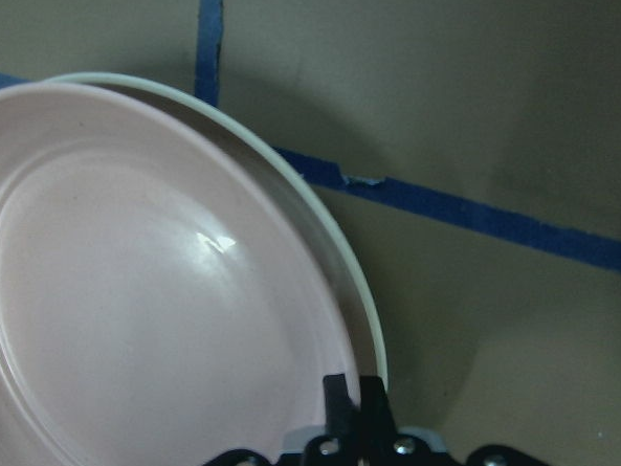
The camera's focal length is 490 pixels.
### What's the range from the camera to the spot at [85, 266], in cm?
20.2 centimeters

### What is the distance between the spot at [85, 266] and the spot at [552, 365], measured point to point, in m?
0.183 meters

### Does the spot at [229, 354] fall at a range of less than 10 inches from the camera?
yep

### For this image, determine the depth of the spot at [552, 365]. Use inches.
6.6 inches

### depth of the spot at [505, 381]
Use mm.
175 millimeters

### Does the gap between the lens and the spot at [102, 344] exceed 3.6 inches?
yep

